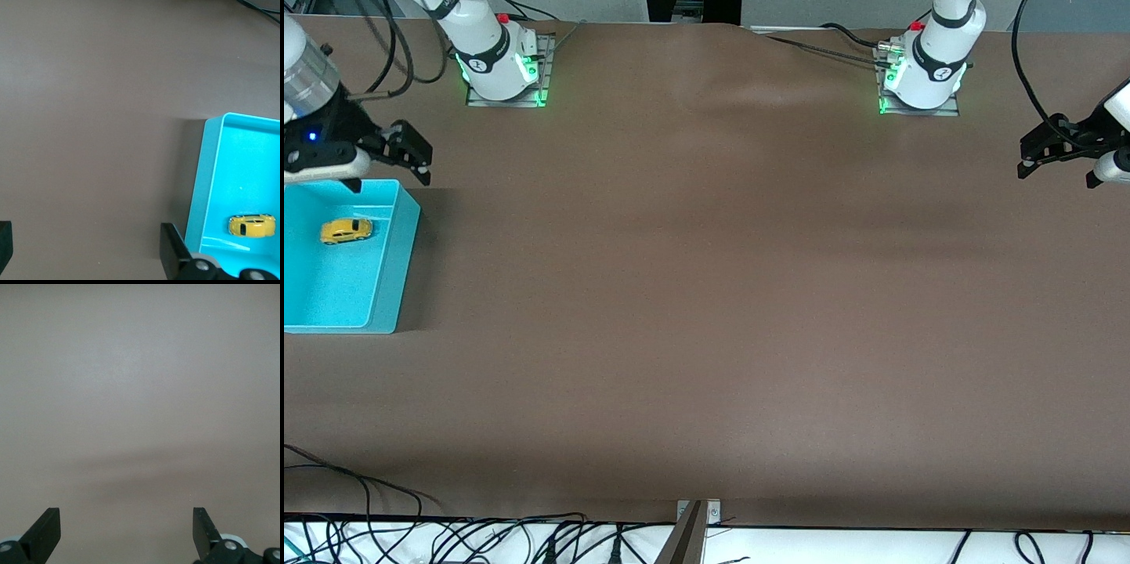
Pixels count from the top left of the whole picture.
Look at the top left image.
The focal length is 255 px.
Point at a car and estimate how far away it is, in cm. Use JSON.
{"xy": [251, 226], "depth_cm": 56.6}
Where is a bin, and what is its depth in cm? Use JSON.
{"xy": [208, 174], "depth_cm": 51.5}
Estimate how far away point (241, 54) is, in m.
0.577
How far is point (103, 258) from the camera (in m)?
0.591
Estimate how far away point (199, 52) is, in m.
0.574
